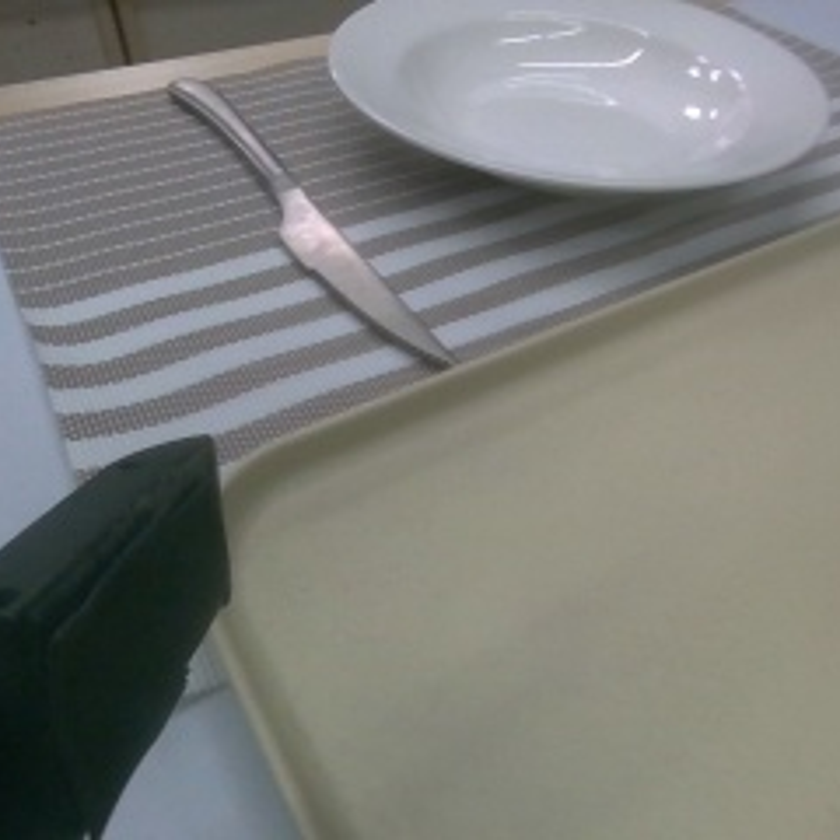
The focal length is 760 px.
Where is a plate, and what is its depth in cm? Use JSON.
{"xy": [579, 96], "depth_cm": 36.2}
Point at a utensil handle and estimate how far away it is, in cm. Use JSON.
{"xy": [190, 92], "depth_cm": 34.6}
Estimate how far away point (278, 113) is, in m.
0.34
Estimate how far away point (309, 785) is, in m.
0.15
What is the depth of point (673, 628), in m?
0.18
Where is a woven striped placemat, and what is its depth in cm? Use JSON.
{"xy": [197, 341], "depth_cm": 23.6}
